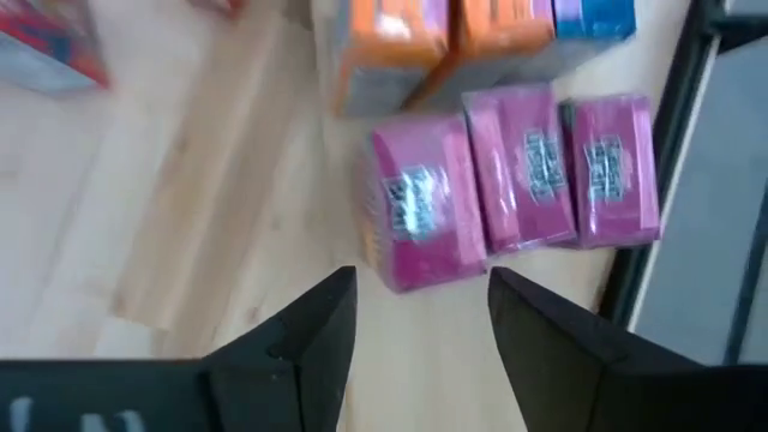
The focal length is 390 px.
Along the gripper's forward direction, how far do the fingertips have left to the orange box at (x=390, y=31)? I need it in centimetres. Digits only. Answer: 7.5
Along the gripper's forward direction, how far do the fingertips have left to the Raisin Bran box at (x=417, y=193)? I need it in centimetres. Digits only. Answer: 6.1
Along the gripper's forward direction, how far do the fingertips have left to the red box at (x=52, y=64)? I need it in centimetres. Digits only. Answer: 15.0
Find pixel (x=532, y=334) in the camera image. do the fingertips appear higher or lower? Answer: Higher
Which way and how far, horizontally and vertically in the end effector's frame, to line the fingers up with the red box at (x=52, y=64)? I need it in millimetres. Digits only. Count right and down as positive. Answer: [-209, -61]
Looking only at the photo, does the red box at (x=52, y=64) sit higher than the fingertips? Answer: Yes
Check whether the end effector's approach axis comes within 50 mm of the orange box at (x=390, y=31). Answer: No
